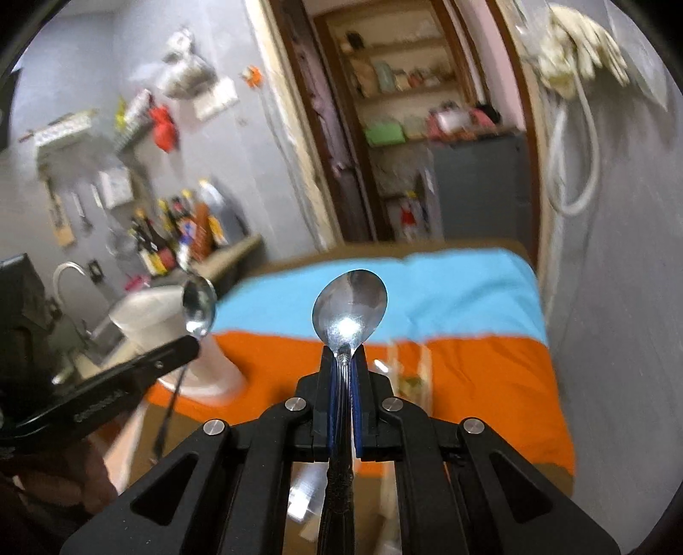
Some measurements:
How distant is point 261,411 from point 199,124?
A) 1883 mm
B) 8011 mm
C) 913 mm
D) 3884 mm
C) 913 mm
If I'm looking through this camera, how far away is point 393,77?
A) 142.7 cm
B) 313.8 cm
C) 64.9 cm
A) 142.7 cm
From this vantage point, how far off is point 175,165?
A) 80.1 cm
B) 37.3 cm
A) 80.1 cm
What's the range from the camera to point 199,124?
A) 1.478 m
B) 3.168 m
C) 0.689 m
C) 0.689 m
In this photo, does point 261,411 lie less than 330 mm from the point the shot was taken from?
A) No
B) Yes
B) Yes
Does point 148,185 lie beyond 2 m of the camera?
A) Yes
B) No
B) No
